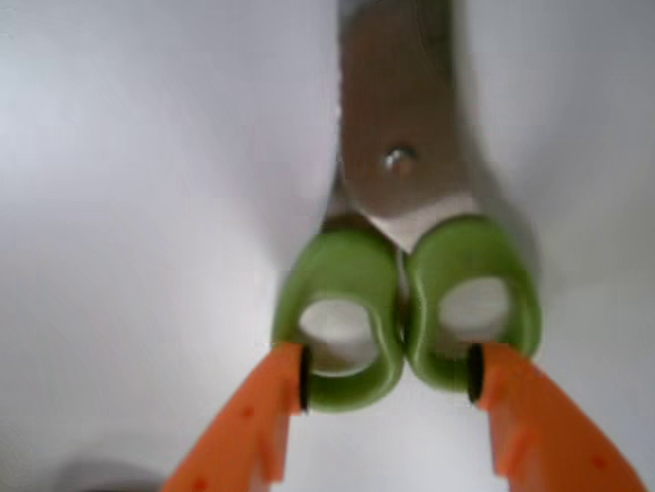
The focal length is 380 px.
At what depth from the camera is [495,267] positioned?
67 millimetres

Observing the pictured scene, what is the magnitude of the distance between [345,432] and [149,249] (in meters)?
0.067

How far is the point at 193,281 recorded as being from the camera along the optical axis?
0.071 meters

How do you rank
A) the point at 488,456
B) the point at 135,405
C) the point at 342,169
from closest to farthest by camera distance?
the point at 342,169 → the point at 135,405 → the point at 488,456

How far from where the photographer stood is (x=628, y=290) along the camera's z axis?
77 millimetres

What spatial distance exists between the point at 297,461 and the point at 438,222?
0.262 feet

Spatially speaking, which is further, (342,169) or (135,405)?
(135,405)

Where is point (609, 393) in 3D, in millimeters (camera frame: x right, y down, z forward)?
(72, 38, 96)

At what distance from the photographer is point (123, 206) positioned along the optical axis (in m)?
0.062

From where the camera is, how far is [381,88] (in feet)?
0.176

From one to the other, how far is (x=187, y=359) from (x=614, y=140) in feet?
0.285

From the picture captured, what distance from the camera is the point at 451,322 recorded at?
0.255ft

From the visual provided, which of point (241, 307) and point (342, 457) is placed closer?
point (241, 307)

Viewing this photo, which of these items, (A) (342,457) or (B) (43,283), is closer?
(B) (43,283)

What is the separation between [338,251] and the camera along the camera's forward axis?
0.065 meters

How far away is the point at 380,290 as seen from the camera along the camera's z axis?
6.4 cm

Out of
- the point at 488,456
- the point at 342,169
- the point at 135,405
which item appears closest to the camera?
the point at 342,169

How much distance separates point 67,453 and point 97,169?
0.267ft

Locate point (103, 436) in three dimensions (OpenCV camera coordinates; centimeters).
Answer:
(-5.4, 4.7, 9.5)

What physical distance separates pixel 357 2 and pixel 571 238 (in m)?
0.054

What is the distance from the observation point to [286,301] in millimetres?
71

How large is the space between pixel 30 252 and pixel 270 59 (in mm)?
51

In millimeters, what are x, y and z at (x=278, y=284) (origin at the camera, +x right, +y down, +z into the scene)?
(-9, 7, 72)
